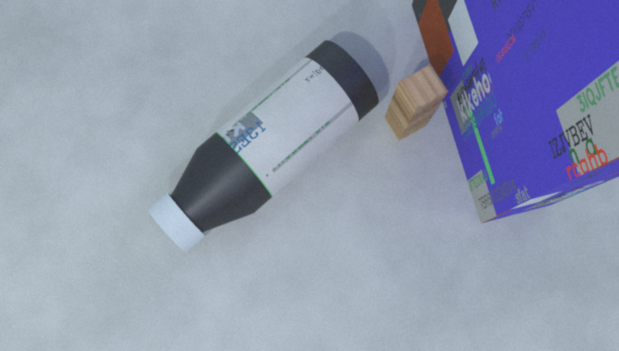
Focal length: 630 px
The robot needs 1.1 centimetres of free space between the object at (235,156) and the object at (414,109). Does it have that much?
no

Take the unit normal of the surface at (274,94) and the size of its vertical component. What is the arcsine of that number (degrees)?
54°

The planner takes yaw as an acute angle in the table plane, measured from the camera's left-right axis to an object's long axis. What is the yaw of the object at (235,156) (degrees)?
42°

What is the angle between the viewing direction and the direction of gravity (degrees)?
12°

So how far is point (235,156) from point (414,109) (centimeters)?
9.1 centimetres

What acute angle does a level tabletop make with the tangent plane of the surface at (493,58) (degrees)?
90°

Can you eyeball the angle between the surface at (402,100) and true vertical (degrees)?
0°

